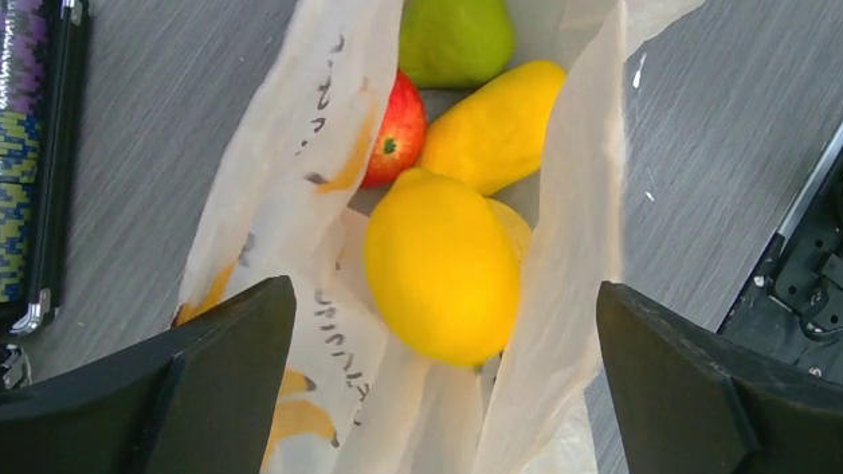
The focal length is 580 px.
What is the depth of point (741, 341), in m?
0.420
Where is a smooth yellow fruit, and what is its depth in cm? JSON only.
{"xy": [483, 148], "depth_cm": 32.3}
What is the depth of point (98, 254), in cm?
36.1
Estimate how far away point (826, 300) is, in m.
0.417
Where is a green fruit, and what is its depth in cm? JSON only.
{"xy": [455, 36], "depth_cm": 33.2}
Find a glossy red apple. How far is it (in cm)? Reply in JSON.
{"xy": [400, 137], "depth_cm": 31.6}
